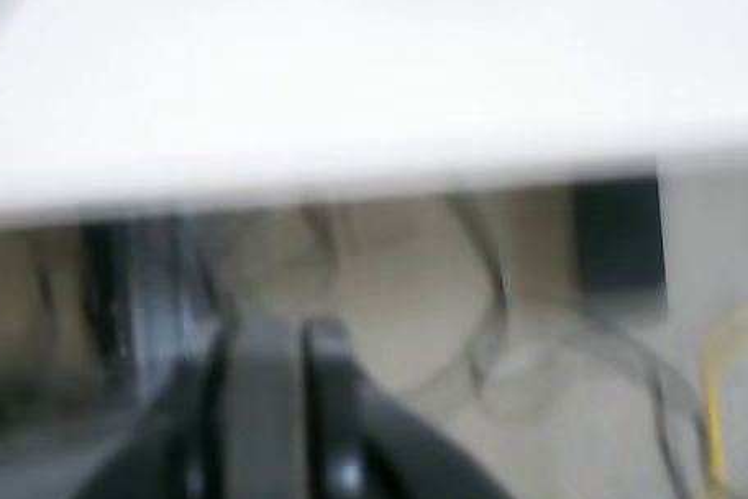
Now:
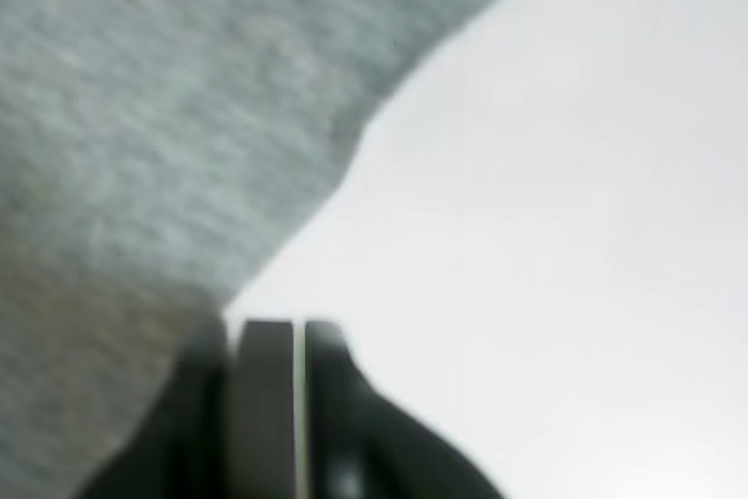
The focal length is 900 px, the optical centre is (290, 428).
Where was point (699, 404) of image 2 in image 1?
out of view
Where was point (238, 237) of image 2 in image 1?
out of view
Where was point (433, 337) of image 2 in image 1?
out of view
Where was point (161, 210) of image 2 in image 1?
out of view
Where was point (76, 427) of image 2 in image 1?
out of view
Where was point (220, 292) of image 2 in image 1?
out of view
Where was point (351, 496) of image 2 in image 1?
on the gripper
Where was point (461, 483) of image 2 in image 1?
on the gripper
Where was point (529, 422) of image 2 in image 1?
out of view
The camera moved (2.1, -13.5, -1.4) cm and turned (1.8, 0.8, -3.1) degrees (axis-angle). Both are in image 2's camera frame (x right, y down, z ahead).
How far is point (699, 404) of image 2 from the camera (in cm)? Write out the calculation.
Same point in image 1: out of view, so can't triangulate
Estimated depth ≈ 15.0 cm
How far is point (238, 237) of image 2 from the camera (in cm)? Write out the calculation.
Same point in image 1: out of view, so can't triangulate
Estimated depth ≈ 15.4 cm
